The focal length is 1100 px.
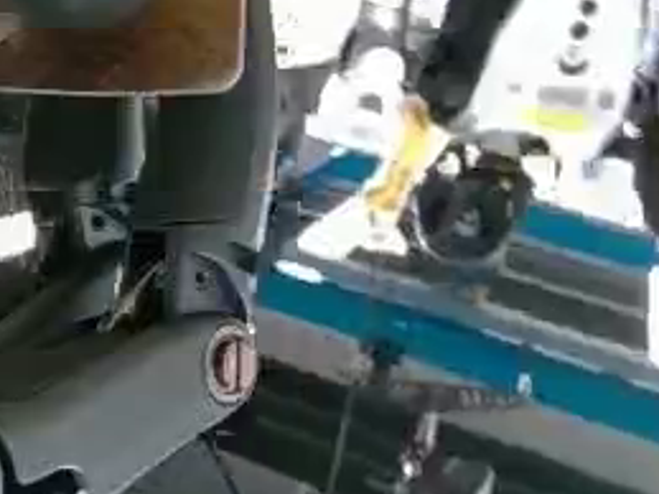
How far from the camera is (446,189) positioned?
82.50 inches

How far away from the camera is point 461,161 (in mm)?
2059

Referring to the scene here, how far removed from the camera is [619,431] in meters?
4.458

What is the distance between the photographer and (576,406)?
14.644 feet

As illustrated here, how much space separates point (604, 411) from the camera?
14.555 ft

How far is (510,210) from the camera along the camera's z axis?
210.5 cm
